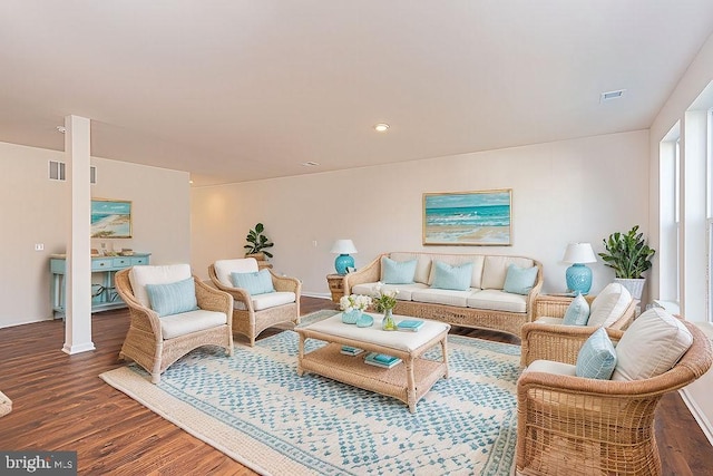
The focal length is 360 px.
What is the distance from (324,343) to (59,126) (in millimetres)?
3858

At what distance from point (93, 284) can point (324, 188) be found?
13.3 ft

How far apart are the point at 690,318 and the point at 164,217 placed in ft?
24.1

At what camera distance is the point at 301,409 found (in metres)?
2.52

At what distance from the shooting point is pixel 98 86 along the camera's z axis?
2.95 m

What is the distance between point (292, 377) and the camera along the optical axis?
10.1 ft

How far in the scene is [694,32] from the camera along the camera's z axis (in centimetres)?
220

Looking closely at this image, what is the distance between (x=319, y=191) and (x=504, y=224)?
11.4ft

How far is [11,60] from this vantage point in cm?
253

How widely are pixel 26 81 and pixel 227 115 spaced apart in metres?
1.55

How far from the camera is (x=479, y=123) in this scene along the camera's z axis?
395cm

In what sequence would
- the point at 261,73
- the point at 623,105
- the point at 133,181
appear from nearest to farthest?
the point at 261,73
the point at 623,105
the point at 133,181

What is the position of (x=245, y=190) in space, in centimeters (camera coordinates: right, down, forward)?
(-249, -108, 806)

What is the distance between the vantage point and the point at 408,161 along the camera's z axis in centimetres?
596

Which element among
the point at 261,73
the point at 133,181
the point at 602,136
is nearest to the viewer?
the point at 261,73

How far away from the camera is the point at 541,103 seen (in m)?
3.37

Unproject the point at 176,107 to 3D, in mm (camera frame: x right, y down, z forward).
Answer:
(-1716, -1243, 3422)

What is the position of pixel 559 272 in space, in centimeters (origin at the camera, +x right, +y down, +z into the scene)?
(274, 47, 484)

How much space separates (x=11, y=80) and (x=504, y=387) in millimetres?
4615

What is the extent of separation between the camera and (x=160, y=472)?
186cm

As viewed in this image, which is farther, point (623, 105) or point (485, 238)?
point (485, 238)

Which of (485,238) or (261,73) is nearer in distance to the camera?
(261,73)

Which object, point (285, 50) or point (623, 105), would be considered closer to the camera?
point (285, 50)
